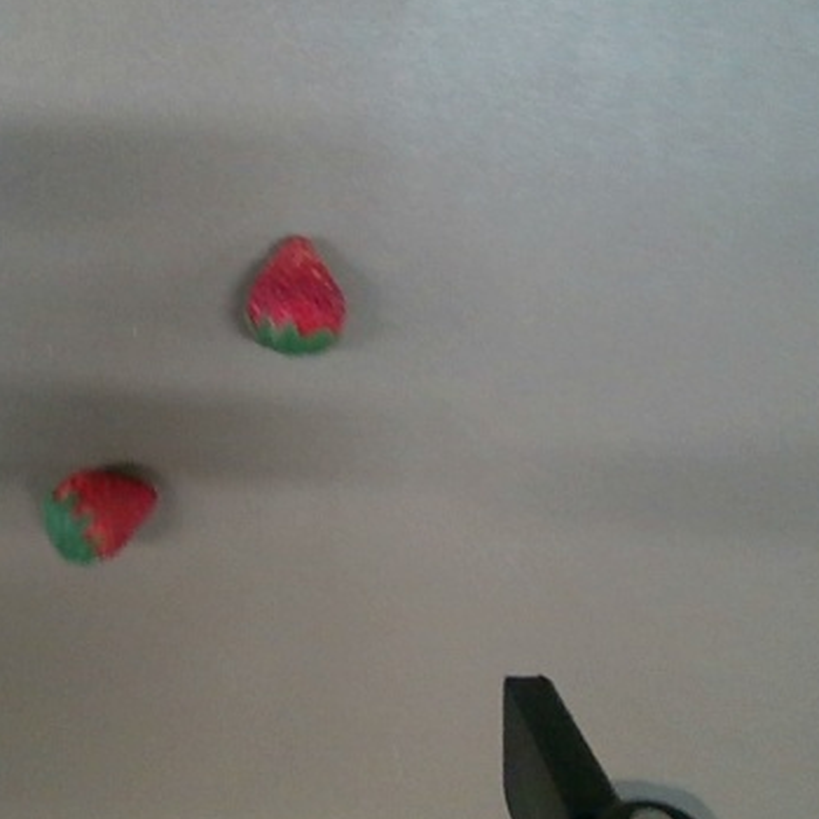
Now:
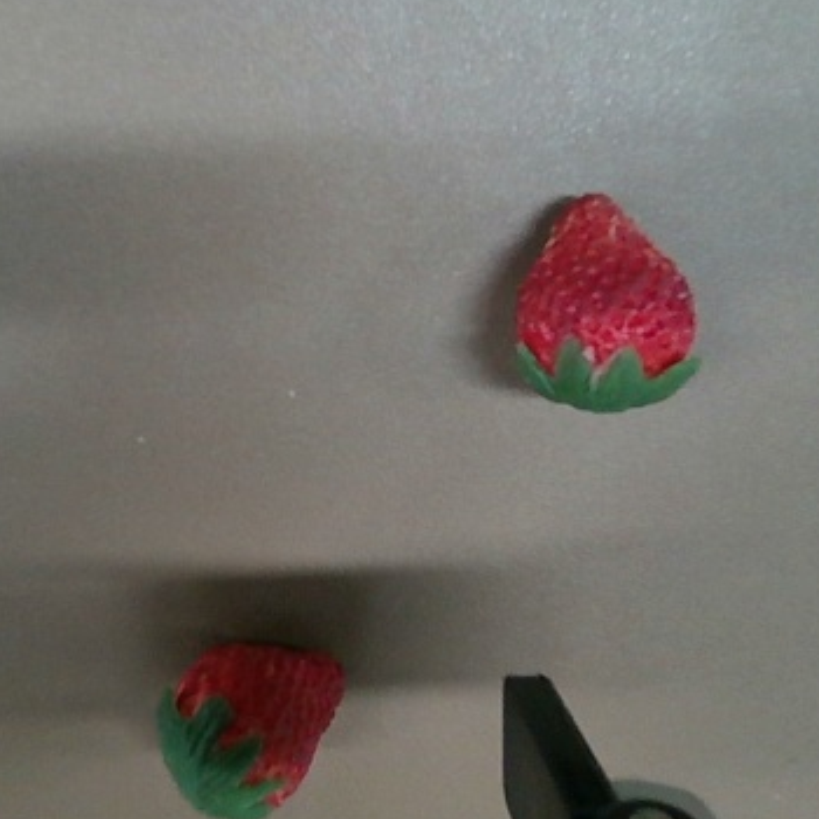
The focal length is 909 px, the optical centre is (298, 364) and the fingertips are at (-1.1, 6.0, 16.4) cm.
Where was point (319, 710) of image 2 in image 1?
[136, 506]
